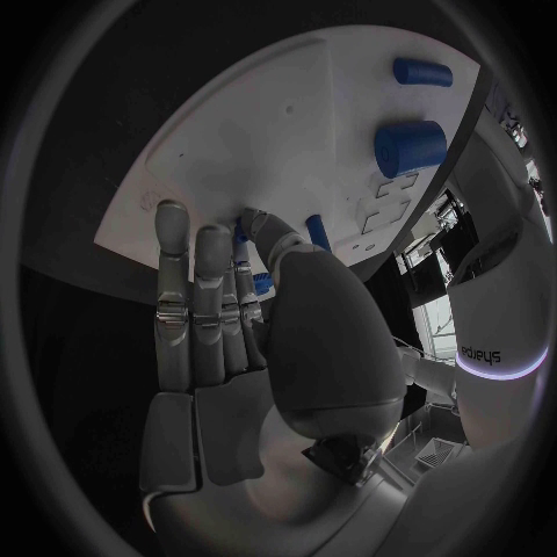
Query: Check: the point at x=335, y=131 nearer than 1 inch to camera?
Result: no
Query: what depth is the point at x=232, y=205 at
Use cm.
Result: about 10.7 centimeters
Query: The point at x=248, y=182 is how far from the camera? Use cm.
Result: about 9.4 centimeters
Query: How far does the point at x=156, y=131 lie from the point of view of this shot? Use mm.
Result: about 61 millimeters
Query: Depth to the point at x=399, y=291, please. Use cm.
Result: about 118.3 centimeters
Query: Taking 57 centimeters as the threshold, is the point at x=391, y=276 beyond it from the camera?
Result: yes
